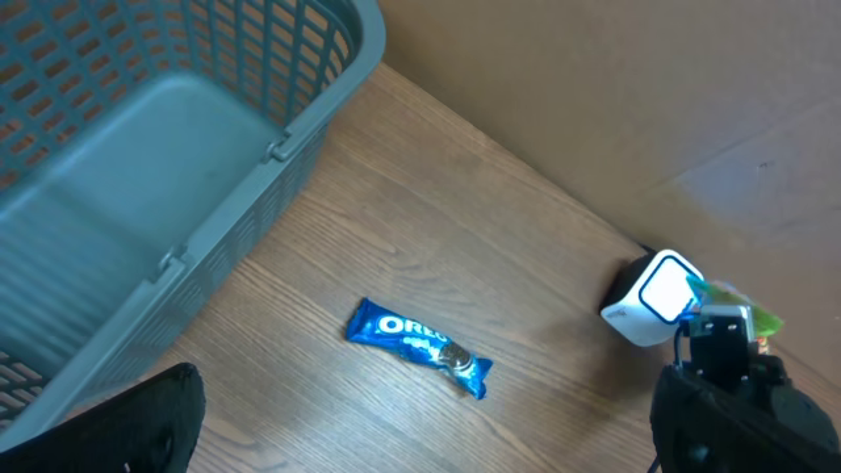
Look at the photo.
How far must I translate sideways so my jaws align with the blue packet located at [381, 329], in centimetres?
5.0 cm to the left
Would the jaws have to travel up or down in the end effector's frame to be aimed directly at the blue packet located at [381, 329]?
down
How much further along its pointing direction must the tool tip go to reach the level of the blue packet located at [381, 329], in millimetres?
approximately 344 mm
